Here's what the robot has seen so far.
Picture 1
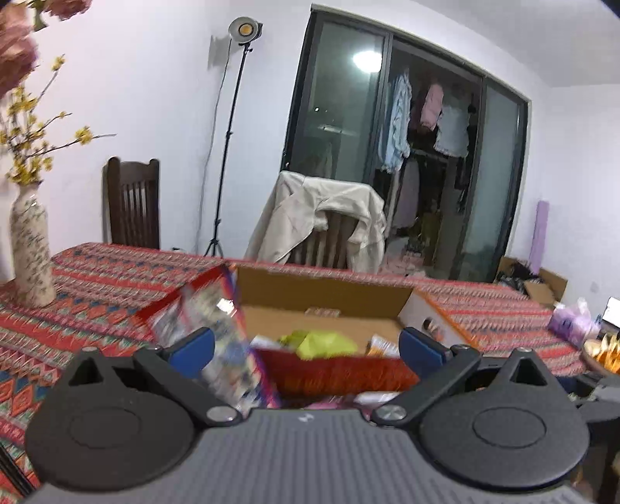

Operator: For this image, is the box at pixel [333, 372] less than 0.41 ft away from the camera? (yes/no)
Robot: no
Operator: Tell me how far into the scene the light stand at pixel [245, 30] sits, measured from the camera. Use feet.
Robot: 4.5
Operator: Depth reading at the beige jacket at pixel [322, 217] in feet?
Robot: 4.2
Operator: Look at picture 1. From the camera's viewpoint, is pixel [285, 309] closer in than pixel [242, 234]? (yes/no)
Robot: yes
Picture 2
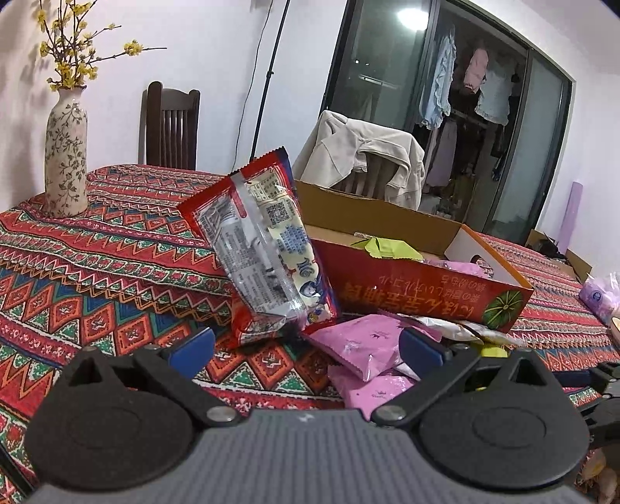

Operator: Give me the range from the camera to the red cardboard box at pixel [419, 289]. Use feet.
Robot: 0.9
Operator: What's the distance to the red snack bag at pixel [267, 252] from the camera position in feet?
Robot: 0.7
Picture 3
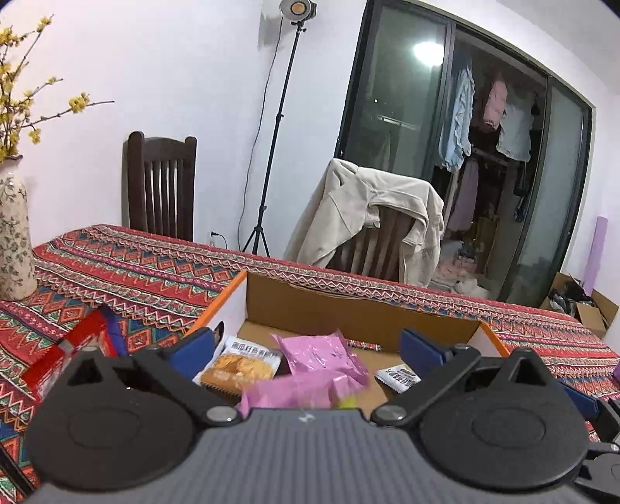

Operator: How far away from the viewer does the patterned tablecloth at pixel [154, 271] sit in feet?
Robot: 1.4
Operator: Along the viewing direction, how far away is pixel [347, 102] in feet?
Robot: 5.6
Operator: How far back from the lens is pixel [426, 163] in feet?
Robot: 6.0
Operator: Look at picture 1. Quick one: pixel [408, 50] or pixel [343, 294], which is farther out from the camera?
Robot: pixel [408, 50]
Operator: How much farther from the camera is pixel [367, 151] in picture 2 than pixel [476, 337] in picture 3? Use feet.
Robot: 2.8
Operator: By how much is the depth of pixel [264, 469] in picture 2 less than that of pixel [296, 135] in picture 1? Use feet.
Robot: 6.2
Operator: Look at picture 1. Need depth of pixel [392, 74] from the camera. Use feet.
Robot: 7.8
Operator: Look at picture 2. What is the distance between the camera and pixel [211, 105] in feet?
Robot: 3.9
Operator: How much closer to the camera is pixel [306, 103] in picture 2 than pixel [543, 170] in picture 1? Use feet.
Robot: 1.7
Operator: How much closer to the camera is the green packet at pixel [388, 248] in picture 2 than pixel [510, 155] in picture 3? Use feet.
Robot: 6.9
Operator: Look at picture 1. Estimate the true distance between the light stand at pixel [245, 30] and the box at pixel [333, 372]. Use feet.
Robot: 6.3
